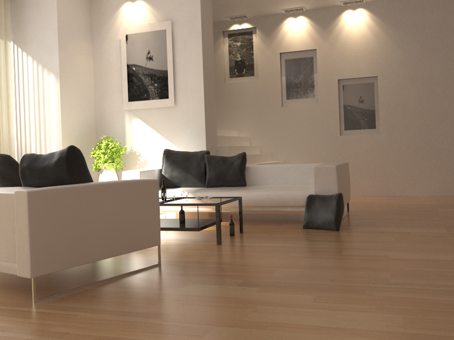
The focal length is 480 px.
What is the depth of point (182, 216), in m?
5.354
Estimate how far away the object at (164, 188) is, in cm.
549.8
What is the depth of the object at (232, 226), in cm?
542.4
